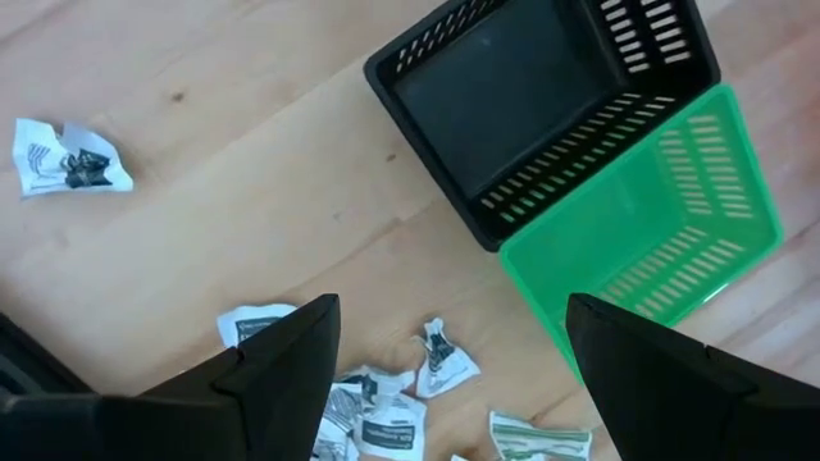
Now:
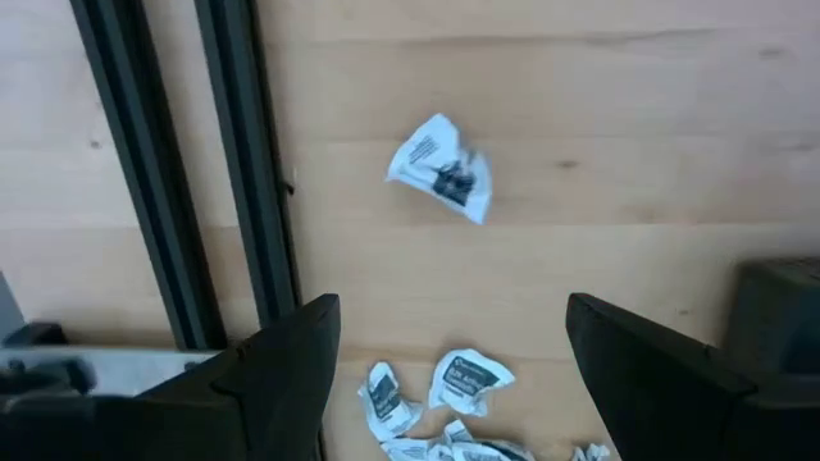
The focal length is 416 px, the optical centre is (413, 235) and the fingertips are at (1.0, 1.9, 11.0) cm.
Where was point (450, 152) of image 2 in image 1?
[59, 147]
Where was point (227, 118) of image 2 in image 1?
out of view
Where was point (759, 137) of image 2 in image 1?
out of view
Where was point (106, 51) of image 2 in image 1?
out of view
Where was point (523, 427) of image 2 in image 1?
[364, 343]
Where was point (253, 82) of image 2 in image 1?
out of view
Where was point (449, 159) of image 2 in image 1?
[62, 154]
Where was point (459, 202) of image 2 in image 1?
[104, 184]
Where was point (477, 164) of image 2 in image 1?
[96, 143]
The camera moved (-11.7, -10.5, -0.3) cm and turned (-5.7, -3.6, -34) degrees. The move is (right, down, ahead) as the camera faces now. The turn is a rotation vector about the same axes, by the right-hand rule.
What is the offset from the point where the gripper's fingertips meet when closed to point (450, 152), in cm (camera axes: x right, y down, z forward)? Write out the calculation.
In image 1: (59, 147)
Lens distortion: small
With the camera's turn undone = (59, 147) rotated by (5.7, 3.6, 34) degrees = (205, -69)
Shift in x = 205 - 450 = -245 px
Pixels from centre = 205 - 413 = -208 px
Depth = (focal length × move right - pixels from centre × move ahead) / shift = (416 × (-11.7) - (-208) × (-0.3)) / (-245) = (-4867.2 - 62.4) / (-245) = -4929.6 / (-245) = 20.1 cm
Right of the camera = (x - centre x) × depth / focal length = (450 - 413) × 20.1 / 416 = 1.8 cm
Down from the camera = (y - centre y) × depth / focal length = (152 - 235) × 20.1 / 416 = -4.0 cm
Offset = (right, down, depth) - fingertips = (1.8, -4.0, 20.1) - (1.0, 1.9, 11.0) = (0.8, -5.9, 9.1) cm
Between the fingers? no
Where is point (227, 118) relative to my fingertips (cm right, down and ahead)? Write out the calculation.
In image 1: out of view, so can't triangulate
Depth by eye ≈ 18.7 cm
Right of the camera = (x - centre x) × depth / focal length = (227 - 413) × 18.7 / 416 = -8.4 cm
Down from the camera = (y - centre y) × depth / focal length = (118 - 235) × 18.7 / 416 = -5.3 cm
Offset = (right, down, depth) - fingertips = (-8.4, -5.3, 18.7) - (1.0, 1.9, 11.0) = (-9.4, -7.2, 7.7) cm
Between the fingers? no
